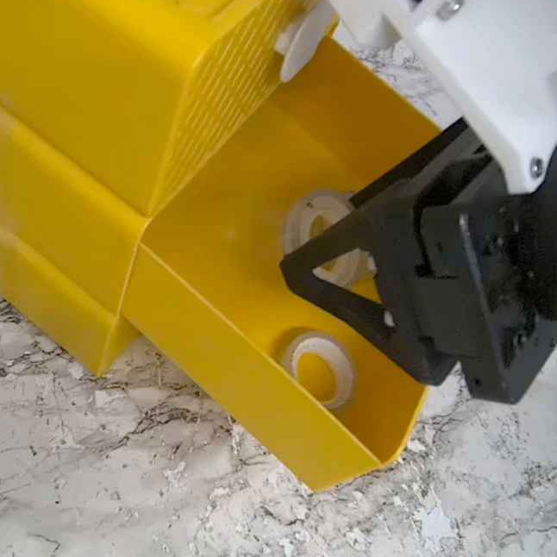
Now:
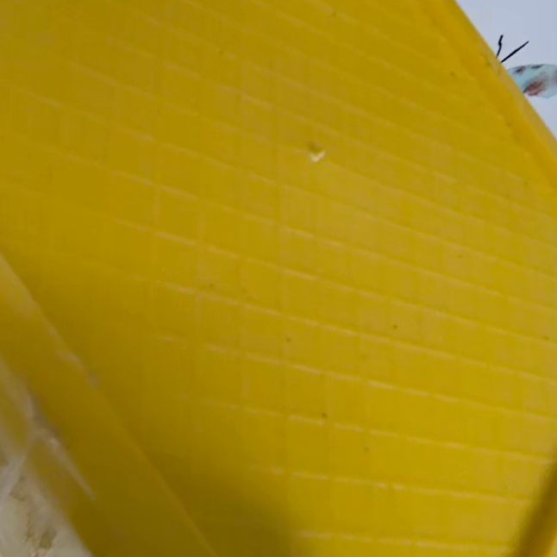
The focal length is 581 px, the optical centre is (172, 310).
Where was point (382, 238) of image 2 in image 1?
out of view
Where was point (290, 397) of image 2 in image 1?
out of view
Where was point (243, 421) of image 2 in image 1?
out of view
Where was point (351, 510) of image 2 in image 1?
out of view
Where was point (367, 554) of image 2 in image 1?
out of view
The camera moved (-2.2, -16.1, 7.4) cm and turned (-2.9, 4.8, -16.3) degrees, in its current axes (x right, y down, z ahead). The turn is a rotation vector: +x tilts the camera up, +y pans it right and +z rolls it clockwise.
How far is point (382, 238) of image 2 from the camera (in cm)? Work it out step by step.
In image 1: out of view, so can't triangulate
Estimated depth ≈ 13.8 cm
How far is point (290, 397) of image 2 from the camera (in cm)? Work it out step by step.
In image 1: out of view, so can't triangulate
Estimated depth ≈ 11.3 cm
